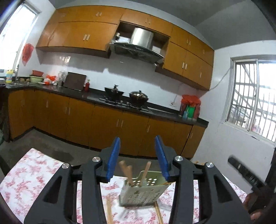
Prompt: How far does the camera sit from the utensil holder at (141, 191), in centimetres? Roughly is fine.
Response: 24

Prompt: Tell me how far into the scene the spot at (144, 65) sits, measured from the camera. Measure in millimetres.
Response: 1886

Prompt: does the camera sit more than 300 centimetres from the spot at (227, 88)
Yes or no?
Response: No

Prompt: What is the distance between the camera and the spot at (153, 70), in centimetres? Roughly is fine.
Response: 193

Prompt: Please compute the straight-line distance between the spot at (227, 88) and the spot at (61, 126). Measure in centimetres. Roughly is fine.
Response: 281

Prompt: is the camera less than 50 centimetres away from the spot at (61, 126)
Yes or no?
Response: No

